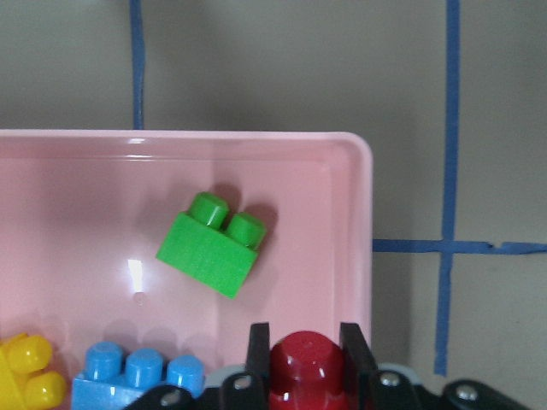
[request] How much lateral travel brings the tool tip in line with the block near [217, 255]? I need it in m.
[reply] For the block near [217, 255]: 0.053 m left.
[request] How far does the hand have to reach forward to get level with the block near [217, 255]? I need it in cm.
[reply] 12.3 cm forward.
